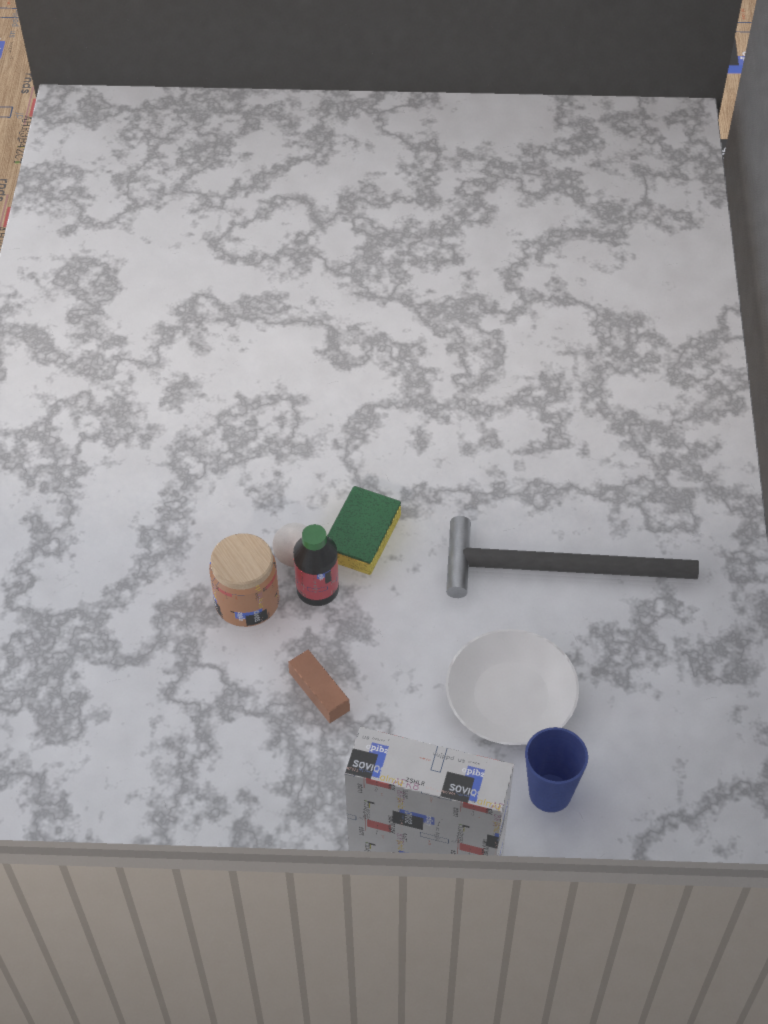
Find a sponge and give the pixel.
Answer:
[364,528]

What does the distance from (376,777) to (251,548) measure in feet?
1.36

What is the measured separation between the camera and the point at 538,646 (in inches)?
82.15

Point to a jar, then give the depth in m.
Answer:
[244,580], 2.049 m

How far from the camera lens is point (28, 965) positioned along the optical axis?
4.946ft

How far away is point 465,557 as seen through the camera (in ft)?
7.08

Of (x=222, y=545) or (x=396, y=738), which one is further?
(x=222, y=545)

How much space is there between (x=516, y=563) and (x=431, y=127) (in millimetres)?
849

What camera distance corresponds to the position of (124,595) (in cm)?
215.5

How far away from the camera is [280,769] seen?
79.13 inches

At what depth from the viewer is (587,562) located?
2.15 metres

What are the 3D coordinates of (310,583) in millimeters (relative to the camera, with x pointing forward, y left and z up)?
(2103, 91, -89)

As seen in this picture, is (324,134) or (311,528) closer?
(311,528)

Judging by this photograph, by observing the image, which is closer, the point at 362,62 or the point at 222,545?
the point at 222,545

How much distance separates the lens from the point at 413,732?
6.687 feet

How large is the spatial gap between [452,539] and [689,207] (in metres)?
0.73

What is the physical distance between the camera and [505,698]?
6.760ft

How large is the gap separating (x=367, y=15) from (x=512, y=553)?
0.95 m

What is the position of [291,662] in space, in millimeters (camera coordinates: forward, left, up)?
(2062, 113, -183)
